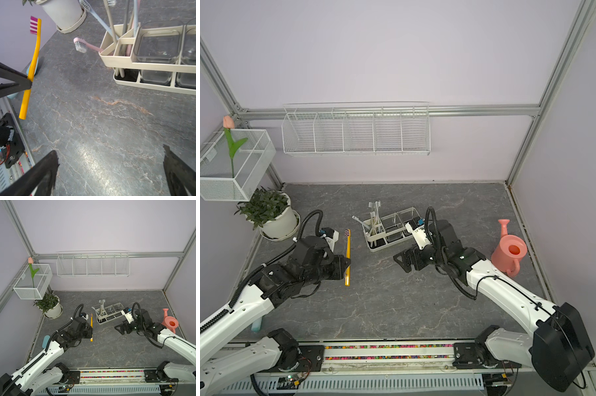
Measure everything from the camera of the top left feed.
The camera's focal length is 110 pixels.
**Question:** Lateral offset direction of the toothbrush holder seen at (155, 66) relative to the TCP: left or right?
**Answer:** Confirmed: right.

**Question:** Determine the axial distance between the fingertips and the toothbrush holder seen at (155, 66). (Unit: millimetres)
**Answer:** About 136 millimeters.

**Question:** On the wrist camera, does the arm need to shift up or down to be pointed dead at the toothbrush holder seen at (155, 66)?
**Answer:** Up, in the camera frame.

